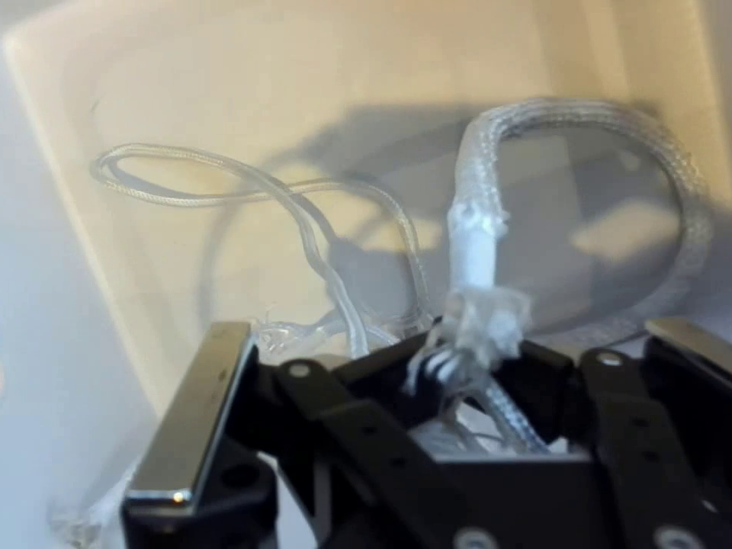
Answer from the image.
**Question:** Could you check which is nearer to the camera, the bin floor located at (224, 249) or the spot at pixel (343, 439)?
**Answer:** The spot at pixel (343, 439)

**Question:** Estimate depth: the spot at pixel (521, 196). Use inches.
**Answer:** ~12 inches

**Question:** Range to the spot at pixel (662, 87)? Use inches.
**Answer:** ~11 inches

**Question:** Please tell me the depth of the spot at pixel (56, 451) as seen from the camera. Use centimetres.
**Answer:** ~27 centimetres

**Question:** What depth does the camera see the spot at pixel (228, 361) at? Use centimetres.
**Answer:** ~12 centimetres

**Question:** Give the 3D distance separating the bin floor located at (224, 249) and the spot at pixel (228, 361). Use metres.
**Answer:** ~0.21 metres

